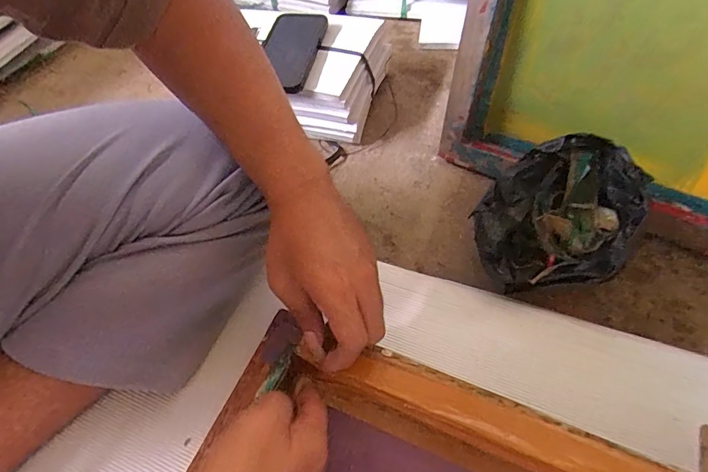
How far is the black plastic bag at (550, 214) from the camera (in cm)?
44.8
